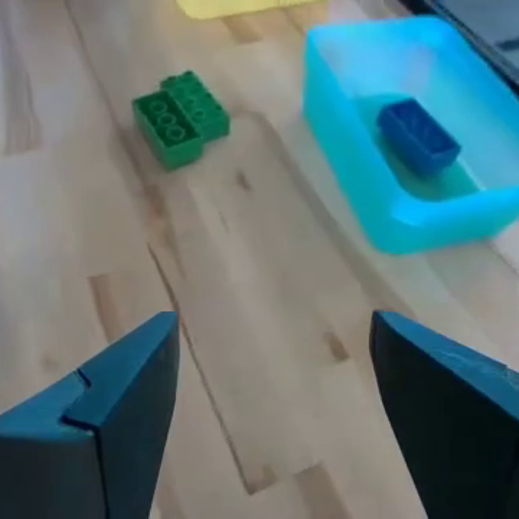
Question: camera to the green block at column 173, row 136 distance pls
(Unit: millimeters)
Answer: From the viewpoint of this photo, the green block at column 173, row 136 is 354mm away.

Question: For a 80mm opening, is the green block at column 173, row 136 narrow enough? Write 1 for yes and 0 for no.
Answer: 1

